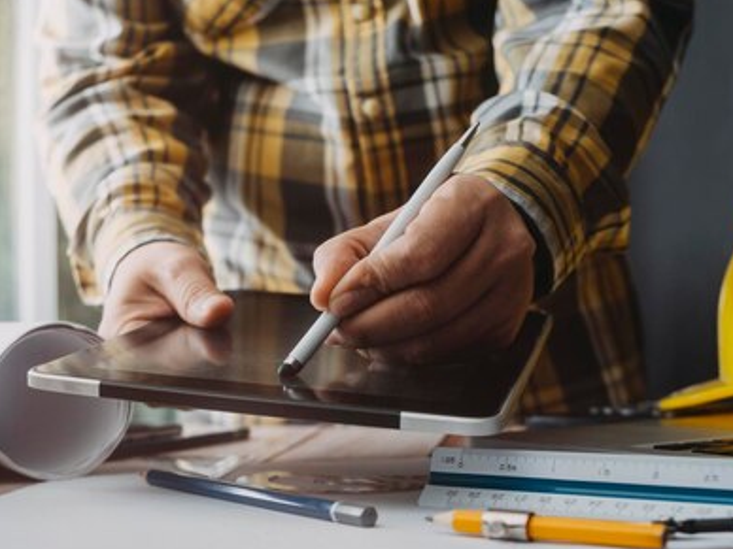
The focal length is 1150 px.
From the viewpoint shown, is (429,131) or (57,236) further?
(57,236)

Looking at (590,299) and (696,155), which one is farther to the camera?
(696,155)

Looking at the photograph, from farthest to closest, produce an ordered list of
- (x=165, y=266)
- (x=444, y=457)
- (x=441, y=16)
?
1. (x=441, y=16)
2. (x=165, y=266)
3. (x=444, y=457)

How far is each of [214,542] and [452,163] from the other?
0.33m

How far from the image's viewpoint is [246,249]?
1.29 meters

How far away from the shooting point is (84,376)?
662 millimetres

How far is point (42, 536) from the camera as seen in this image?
0.55 m

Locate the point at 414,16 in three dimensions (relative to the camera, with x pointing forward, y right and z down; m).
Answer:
(1.17, 0.05, -0.26)

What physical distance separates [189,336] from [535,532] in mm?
330

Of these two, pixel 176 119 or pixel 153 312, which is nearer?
pixel 153 312

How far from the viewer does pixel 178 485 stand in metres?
0.67

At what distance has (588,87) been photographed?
3.11ft

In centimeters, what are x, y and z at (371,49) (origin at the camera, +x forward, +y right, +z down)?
(119, 0, -23)

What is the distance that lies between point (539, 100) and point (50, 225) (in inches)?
57.2

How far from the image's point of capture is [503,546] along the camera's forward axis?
20.9 inches

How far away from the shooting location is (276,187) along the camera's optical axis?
4.14ft

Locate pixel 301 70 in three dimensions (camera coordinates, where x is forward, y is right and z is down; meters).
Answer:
(1.21, -0.07, -0.22)

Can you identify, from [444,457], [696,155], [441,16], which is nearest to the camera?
[444,457]

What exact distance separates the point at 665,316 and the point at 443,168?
1294 millimetres

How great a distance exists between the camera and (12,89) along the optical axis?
215 cm

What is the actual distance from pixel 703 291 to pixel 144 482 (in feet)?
4.54

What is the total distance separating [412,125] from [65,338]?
0.51 meters

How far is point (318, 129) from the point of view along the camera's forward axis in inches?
48.2
